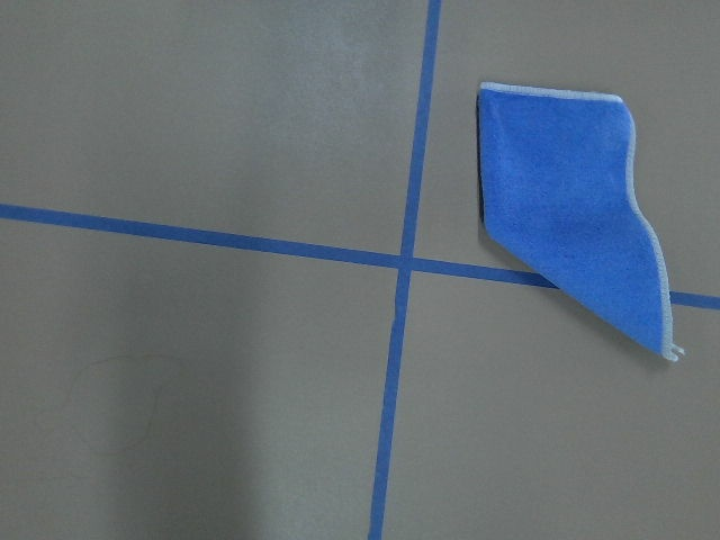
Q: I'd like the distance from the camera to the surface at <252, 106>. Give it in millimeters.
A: 393 mm.
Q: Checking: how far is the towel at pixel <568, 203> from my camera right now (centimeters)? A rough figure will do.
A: 41 cm.
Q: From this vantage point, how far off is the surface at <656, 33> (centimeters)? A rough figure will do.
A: 43 cm.
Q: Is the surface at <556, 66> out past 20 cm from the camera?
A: Yes.
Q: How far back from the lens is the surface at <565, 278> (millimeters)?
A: 404 mm.
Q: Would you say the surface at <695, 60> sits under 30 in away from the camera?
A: Yes.
